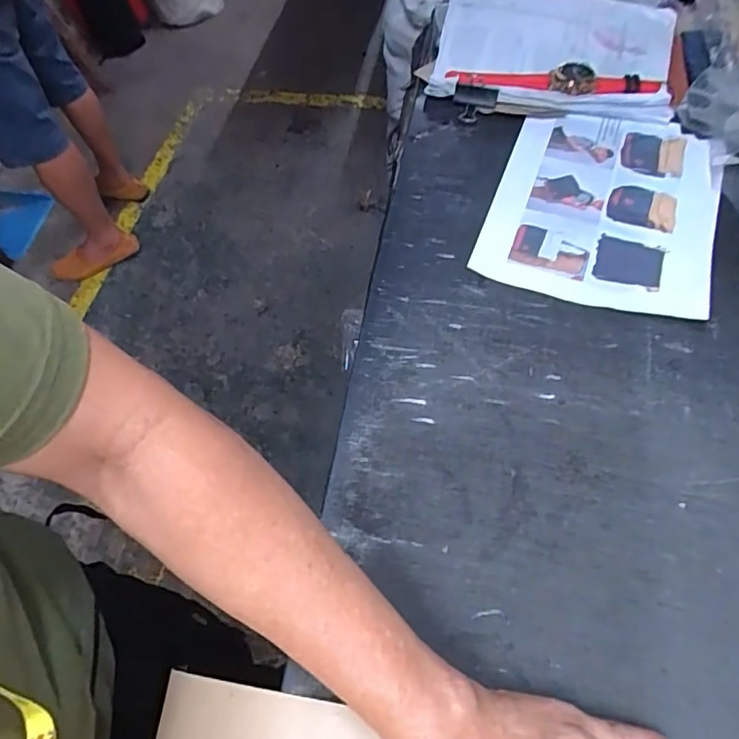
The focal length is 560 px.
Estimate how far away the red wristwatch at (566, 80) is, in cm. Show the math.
Endpoints: (456, 81), (661, 81)
Actual size ≈ 24.6 cm
Apparent size = 661 - 456 = 205 px
Depth = focal length * actual size / apparent size = 560 * 24.6 / 205 = 67.2 cm
